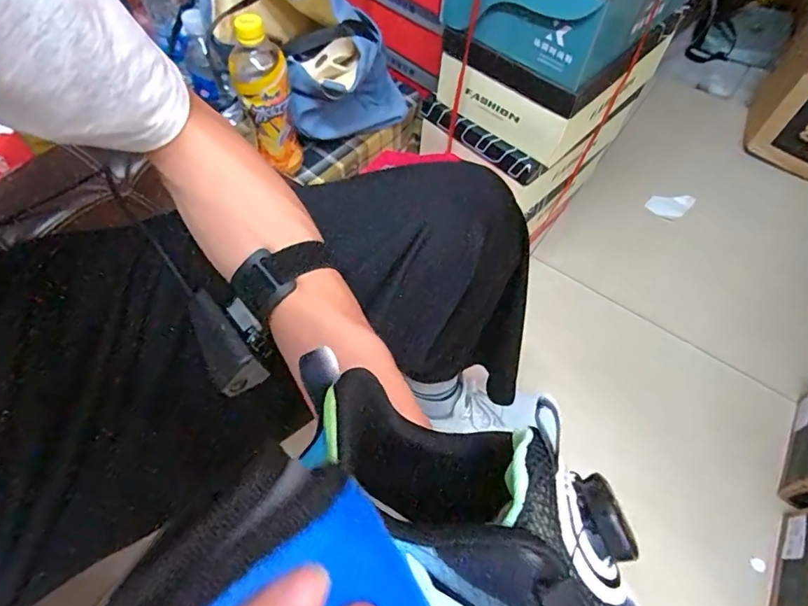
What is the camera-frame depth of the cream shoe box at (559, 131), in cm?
71.9
